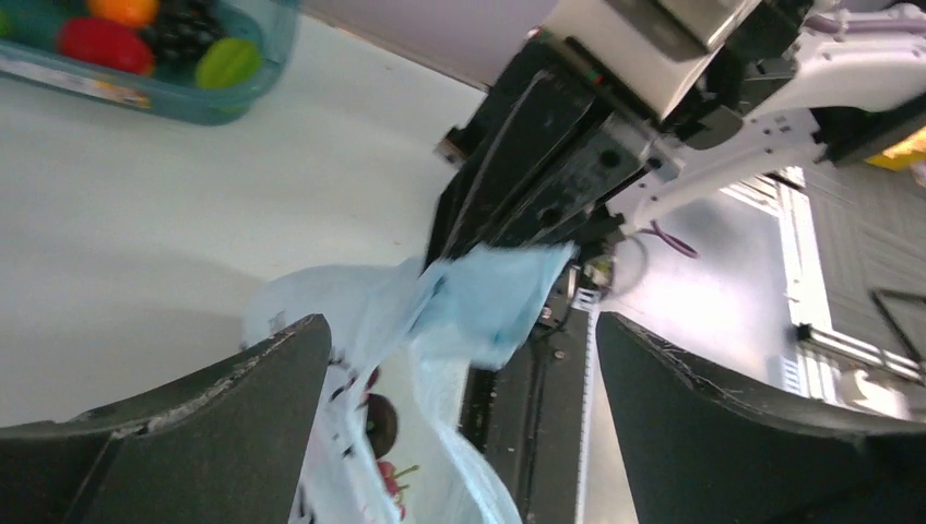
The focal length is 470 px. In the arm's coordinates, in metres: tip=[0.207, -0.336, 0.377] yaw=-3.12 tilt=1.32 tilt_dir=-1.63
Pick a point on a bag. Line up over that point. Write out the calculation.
Bag: pixel (444, 319)
Spot straight below the gripper: (342, 431)
Offset right in the picture ≈ 0.003 m
Offset up in the picture ≈ 0.010 m
Picture right, in the arm's axes = (cos(yaw), sin(yaw)) = (cos(-3.12), sin(-3.12)) = (-1.000, -0.022)
Picture up, in the arm's axes = (-sin(yaw), cos(yaw)) = (0.022, -1.000)
Move = offset right · picture right + offset up · picture up = 0.003 · (-1.000, -0.022) + 0.010 · (0.022, -1.000) = (-0.003, -0.010) m
New position = tip + move = (0.207, -0.336) + (-0.003, -0.010) = (0.204, -0.346) m
Distance to move = √((-0.003)² + (-0.010)²) = 0.010 m
Already lined up (within 0.02 m)? 0.010 < 0.02, so yes
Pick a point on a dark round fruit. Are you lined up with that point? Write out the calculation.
Dark round fruit: pixel (380, 409)
Spot straight below the gripper: (342, 431)
Offset right in the picture ≈ 0.032 m
Offset up in the picture ≈ 0.018 m
Picture right, in the arm's axes = (cos(yaw), sin(yaw)) = (cos(-3.12), sin(-3.12)) = (-1.000, -0.022)
Picture up, in the arm's axes = (-sin(yaw), cos(yaw)) = (0.022, -1.000)
Move = offset right · picture right + offset up · picture up = 0.032 · (-1.000, -0.022) + 0.018 · (0.022, -1.000) = (-0.032, -0.019) m
New position = tip + move = (0.207, -0.336) + (-0.032, -0.019) = (0.175, -0.355) m
Distance to move = √((-0.032)² + (-0.019)²) = 0.037 m
Lined up (within 0.02 m)? 0.037 ≥ 0.02, so no
